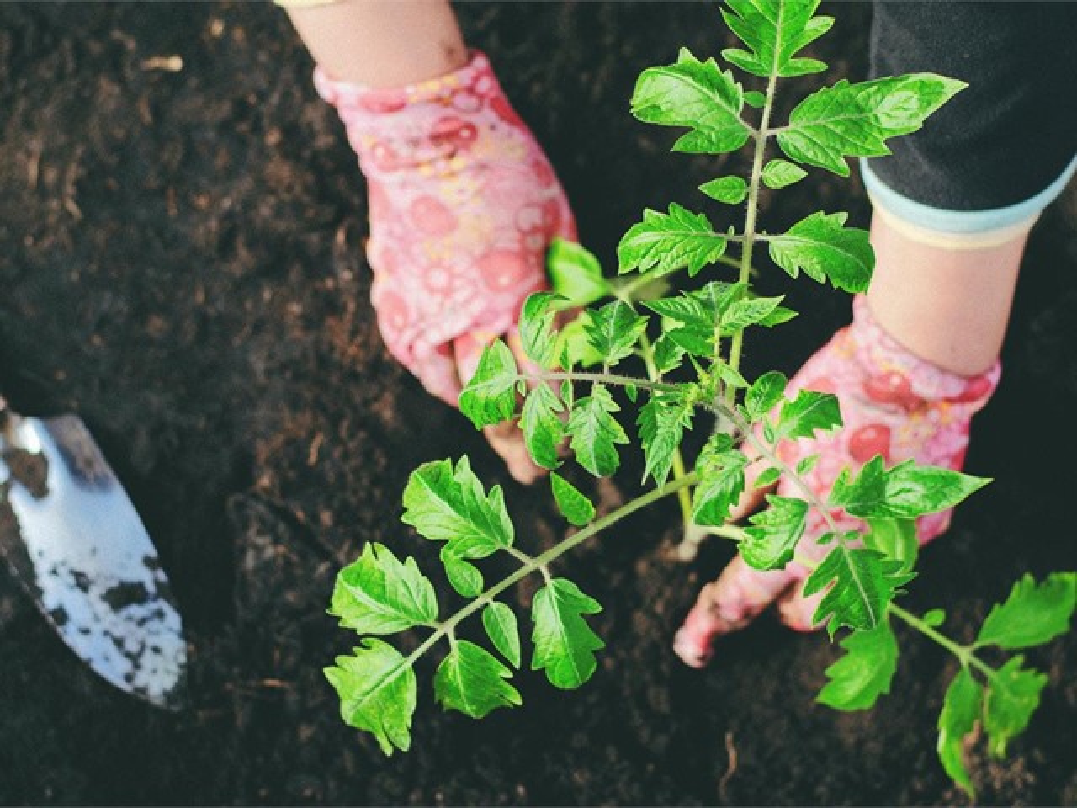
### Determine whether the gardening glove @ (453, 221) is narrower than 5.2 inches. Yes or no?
yes

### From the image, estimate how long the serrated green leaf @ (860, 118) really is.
roughly 2.4 inches

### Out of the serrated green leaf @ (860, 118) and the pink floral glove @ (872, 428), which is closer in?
the serrated green leaf

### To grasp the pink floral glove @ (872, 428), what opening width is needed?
roughly 3.7 inches

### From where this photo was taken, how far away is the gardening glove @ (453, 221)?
roughly 31.7 inches

